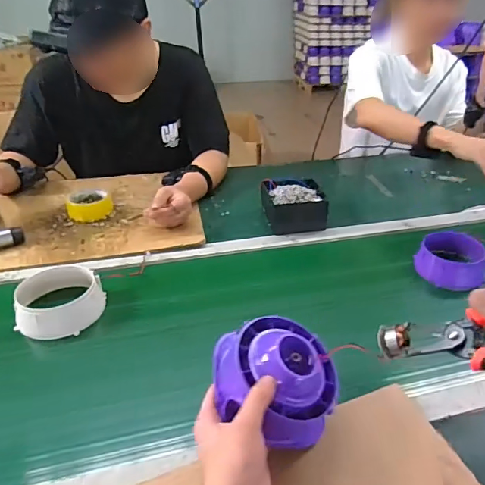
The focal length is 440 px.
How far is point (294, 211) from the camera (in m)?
0.92
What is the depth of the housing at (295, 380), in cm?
49.2
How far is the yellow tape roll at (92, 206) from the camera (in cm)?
98.8
